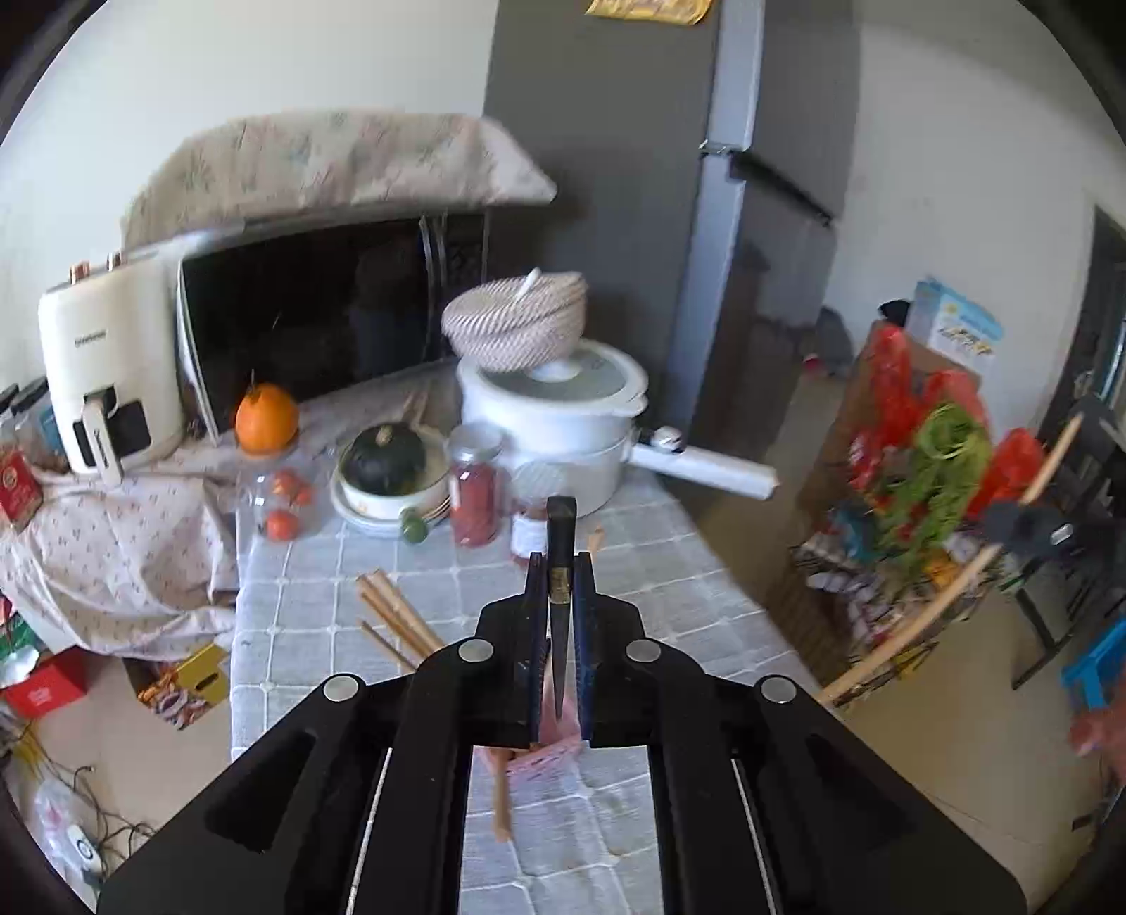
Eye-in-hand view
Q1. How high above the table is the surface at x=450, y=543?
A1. approximately 0 millimetres

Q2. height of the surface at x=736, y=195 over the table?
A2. approximately 439 millimetres

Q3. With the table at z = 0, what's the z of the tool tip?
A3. approximately 298 millimetres

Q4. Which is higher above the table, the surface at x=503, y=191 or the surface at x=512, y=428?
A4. the surface at x=503, y=191

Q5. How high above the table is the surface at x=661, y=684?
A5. approximately 332 millimetres

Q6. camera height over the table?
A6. approximately 403 millimetres

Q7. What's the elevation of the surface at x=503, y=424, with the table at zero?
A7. approximately 147 millimetres

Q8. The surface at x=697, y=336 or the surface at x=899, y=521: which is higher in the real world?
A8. the surface at x=697, y=336

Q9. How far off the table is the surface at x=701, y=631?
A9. approximately 0 millimetres

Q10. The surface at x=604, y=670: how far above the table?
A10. approximately 329 millimetres

